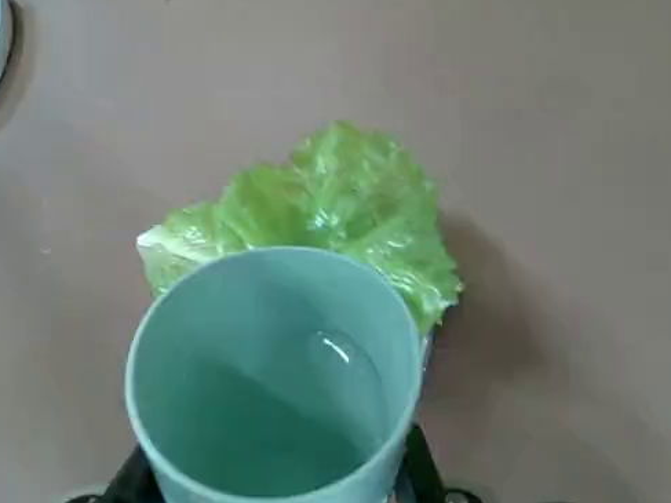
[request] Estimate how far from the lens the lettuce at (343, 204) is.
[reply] around 9.3 in
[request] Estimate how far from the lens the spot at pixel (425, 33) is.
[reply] around 12.1 in
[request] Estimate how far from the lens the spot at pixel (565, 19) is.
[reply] around 10.7 in
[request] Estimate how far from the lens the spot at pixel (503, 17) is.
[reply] around 11.3 in
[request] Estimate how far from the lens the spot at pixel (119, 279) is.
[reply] around 14.7 in
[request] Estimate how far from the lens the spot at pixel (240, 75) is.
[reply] around 14.3 in
